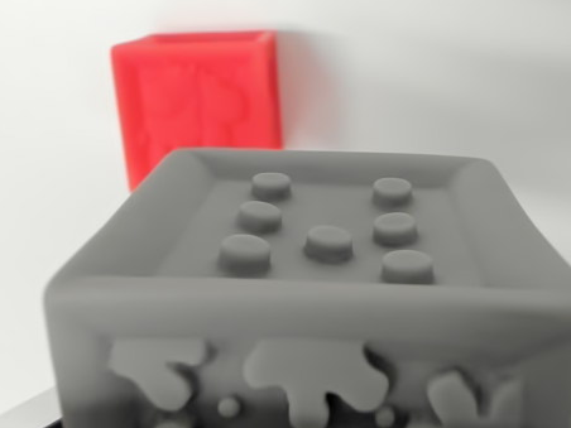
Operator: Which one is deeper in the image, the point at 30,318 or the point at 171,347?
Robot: The point at 30,318 lies farther out.
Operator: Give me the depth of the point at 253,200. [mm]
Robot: 97 millimetres or so.
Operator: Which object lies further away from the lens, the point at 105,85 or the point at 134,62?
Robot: The point at 105,85, I'd say.
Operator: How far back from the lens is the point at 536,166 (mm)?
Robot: 282 millimetres, roughly.
